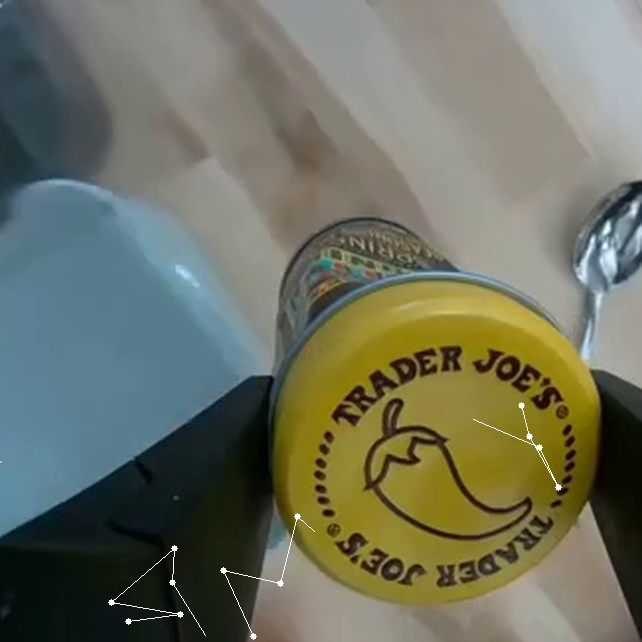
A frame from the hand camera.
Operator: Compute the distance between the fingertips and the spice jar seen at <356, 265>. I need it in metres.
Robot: 0.036 metres.
